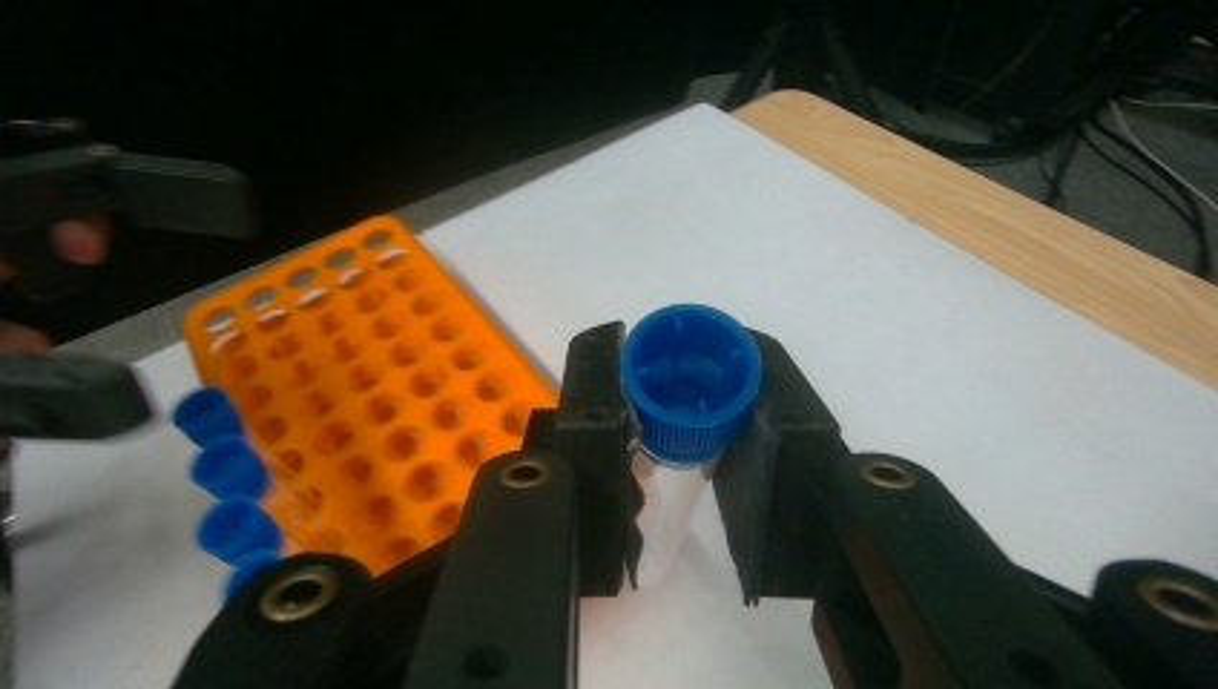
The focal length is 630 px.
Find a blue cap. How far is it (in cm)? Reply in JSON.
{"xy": [225, 472], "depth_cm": 17.2}
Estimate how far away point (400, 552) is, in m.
0.226
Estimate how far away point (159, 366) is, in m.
0.367
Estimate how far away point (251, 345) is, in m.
0.302
